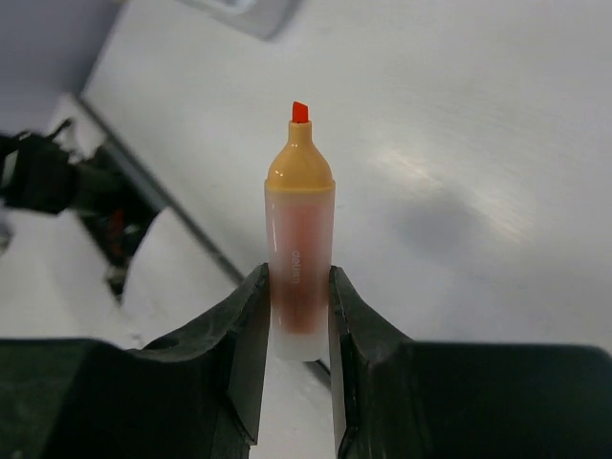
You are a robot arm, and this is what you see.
### Range to the uncapped orange highlighter near (298, 244)?
0.130 m

### Say the depth of the spot at (425, 252).
0.272 m

### I'd like the distance from the camera to the spot at (112, 303).
0.477 m

